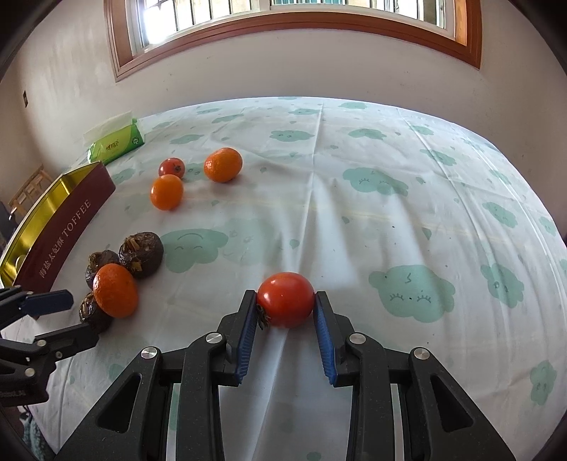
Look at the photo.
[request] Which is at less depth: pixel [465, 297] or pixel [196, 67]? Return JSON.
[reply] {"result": "pixel [465, 297]"}
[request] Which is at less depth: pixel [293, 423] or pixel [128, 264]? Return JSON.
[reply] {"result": "pixel [293, 423]"}
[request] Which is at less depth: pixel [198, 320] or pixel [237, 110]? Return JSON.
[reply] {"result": "pixel [198, 320]"}
